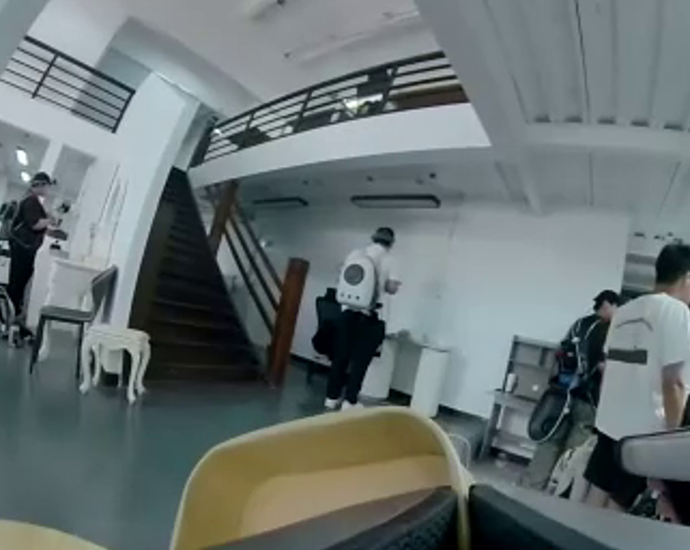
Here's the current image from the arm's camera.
depth of pixel (529,383) - 9.2 ft.
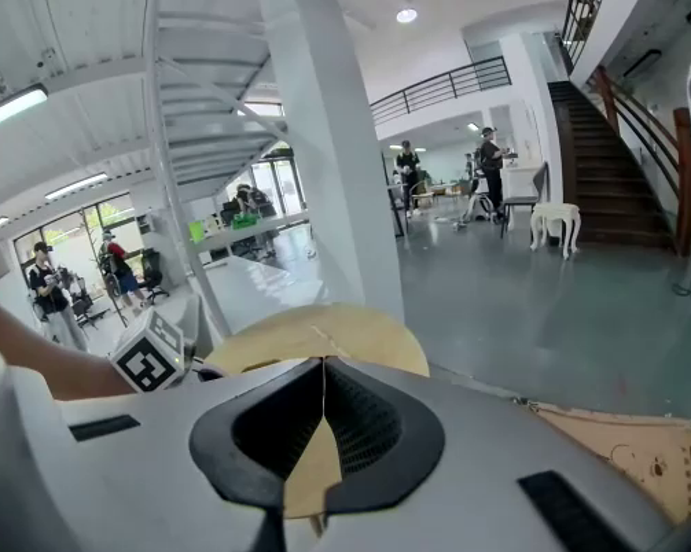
depth of pixel (157,212) - 10.7 ft.
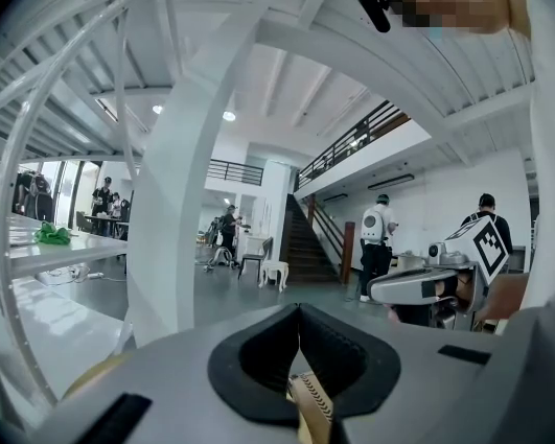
depth of pixel (274,86) - 15.3 ft.
